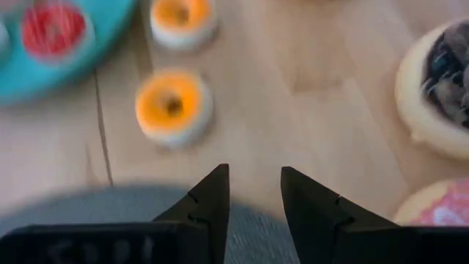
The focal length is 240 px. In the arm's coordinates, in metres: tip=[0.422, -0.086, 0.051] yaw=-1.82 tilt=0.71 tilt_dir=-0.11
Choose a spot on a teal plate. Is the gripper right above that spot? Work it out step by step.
Teal plate: at (30, 77)
Where the gripper would land: (261, 189)
Gap right in the picture ≈ -0.175 m
Gap up in the picture ≈ 0.086 m
Picture right, in the arm's axes = (cos(yaw), sin(yaw)) = (cos(-1.82), sin(-1.82)) = (-0.247, -0.969)
Picture up, in the arm's axes = (-sin(yaw), cos(yaw)) = (0.969, -0.247)
Move = gap right × picture right + gap up × picture up = -0.175 × (-0.247, -0.969) + 0.086 × (0.969, -0.247) = (0.127, 0.148) m
Goal = tip + move = (0.422, -0.086) + (0.127, 0.148) = (0.549, 0.062) m
Length of the move = √(0.127² + 0.148²) = 0.195 m
Lined up (within 0.02 m)? 0.195 ≥ 0.02, so no
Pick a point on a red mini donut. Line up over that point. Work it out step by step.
Red mini donut: at (54, 22)
Where the gripper would land: (261, 189)
Gap right in the picture ≈ -0.158 m
Gap up in the picture ≈ 0.129 m
Picture right, in the arm's axes = (cos(yaw), sin(yaw)) = (cos(-1.82), sin(-1.82)) = (-0.247, -0.969)
Picture up, in the arm's axes = (-sin(yaw), cos(yaw)) = (0.969, -0.247)
Move = gap right × picture right + gap up × picture up = -0.158 × (-0.247, -0.969) + 0.129 × (0.969, -0.247) = (0.164, 0.121) m
Goal = tip + move = (0.422, -0.086) + (0.164, 0.121) = (0.586, 0.035) m
Length of the move = √(0.164² + 0.121²) = 0.204 m
Lined up to begin with (within 0.02 m)? 0.204 ≥ 0.02, so no
